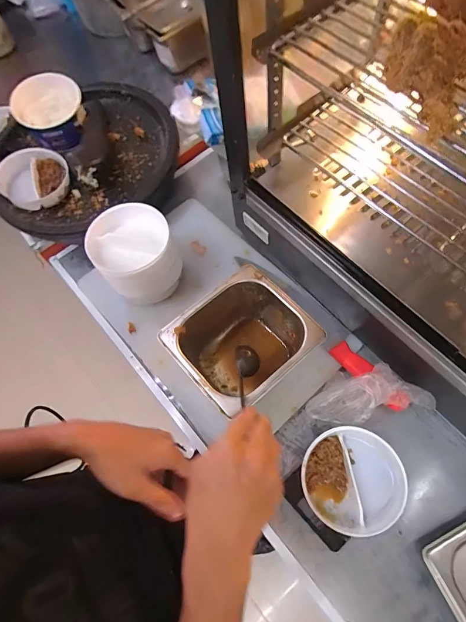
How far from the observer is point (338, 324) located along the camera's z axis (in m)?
0.55

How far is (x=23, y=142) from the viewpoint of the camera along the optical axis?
715mm

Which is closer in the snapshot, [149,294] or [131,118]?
[149,294]

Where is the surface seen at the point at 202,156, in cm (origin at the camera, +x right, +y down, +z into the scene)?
(-6.1, -31.7, 75.4)

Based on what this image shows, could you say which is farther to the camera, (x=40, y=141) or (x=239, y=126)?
(x=40, y=141)

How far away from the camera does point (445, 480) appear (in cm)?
43.8

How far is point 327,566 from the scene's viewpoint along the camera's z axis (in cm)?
39.5

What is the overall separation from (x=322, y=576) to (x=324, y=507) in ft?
0.28

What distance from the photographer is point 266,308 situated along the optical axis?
517 millimetres

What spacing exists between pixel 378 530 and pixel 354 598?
98 mm

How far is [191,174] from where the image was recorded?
0.75 metres

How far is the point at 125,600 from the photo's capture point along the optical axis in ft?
0.82

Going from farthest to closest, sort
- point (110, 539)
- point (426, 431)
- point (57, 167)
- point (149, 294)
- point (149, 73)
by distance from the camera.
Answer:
point (149, 73)
point (57, 167)
point (149, 294)
point (426, 431)
point (110, 539)

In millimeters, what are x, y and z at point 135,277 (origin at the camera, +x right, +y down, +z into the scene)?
(-146, -47, 529)

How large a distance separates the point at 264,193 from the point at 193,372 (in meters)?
0.30

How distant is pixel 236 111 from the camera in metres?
0.46

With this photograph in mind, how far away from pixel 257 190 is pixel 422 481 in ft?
1.60

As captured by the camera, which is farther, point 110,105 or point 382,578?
point 110,105

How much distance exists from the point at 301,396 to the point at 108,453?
29.0cm

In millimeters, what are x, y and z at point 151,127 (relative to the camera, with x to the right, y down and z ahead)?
(-160, -359, 726)

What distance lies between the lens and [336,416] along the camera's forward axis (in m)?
0.47

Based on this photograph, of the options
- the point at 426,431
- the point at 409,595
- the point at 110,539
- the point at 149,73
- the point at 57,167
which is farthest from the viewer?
the point at 149,73

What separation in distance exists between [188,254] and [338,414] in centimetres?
37.6
